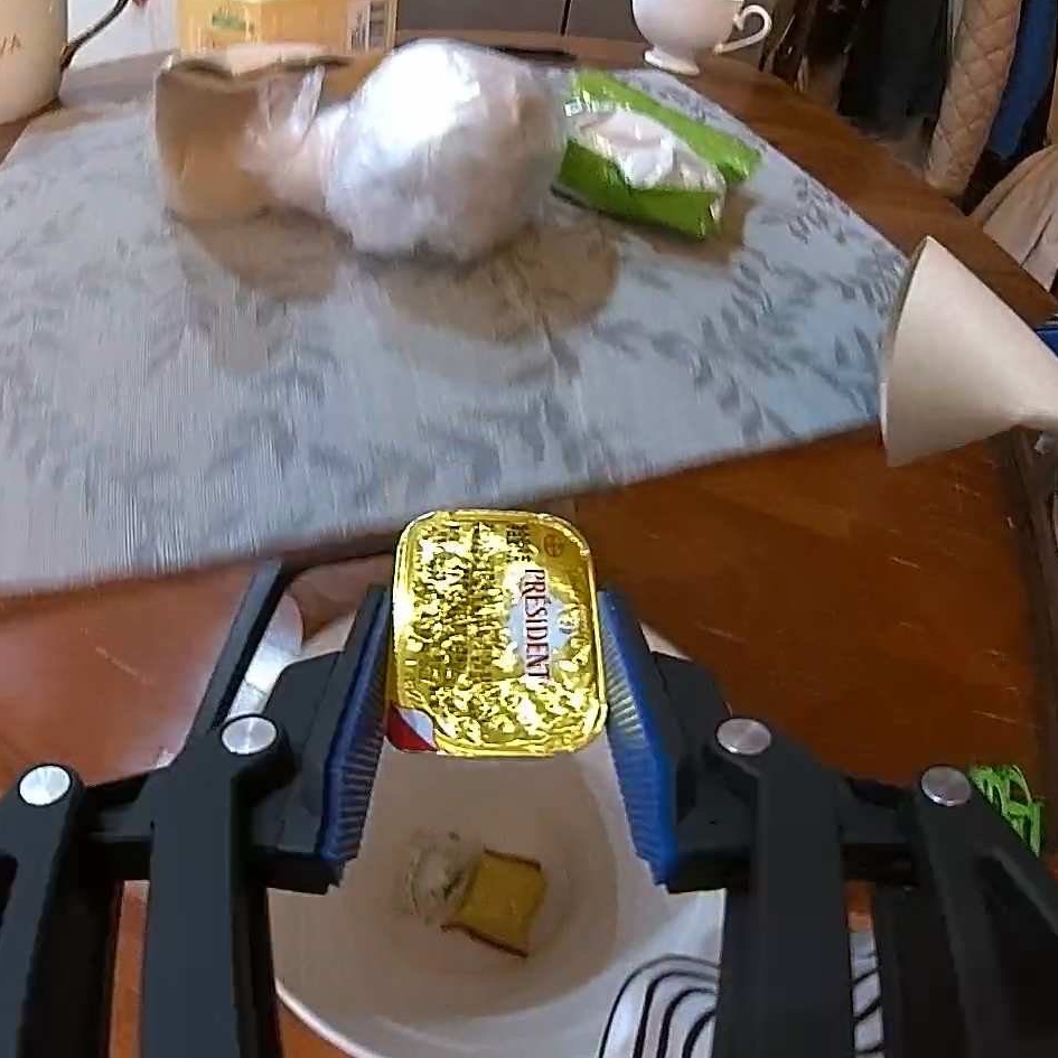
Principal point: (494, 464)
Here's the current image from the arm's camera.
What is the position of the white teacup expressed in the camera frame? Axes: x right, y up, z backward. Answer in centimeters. (13.4, 30.1, -40.0)
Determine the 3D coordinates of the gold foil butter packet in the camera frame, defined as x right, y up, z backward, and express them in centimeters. (0.0, -2.8, -10.3)
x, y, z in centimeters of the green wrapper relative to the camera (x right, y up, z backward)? (5.9, 10.9, -23.8)
